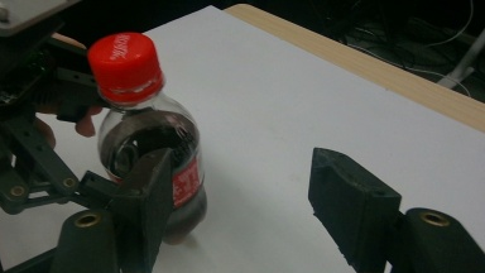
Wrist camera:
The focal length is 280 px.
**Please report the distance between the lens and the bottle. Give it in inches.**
Roughly 5.6 inches

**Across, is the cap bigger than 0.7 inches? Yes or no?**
Yes

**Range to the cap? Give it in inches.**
Roughly 4.5 inches

